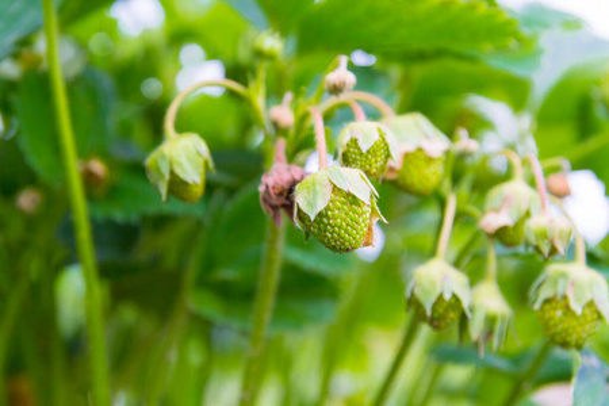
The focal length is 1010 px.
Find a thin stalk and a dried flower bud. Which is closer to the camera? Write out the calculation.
Thin stalk: at (196, 87), depth ≈ 22.9 cm
Dried flower bud: at (280, 184), depth ≈ 20.8 cm
Depths: 20.8 < 22.9
Closer: dried flower bud
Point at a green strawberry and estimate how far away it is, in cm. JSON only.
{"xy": [337, 209], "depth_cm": 20.0}
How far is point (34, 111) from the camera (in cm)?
28.8
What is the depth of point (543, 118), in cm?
33.3
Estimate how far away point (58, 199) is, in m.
0.291
